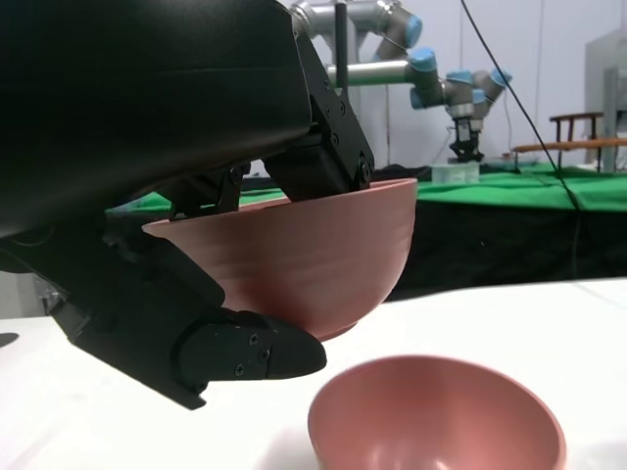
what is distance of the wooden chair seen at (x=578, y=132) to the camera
118.5cm.
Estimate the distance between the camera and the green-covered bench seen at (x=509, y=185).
89.1cm.
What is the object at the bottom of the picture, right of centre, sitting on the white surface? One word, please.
Bowl
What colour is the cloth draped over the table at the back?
Bright green
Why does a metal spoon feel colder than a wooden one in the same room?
Metal conducts heat away from your hand faster than wood does.
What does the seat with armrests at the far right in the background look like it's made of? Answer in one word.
Wood
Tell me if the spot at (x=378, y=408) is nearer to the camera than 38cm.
Yes.
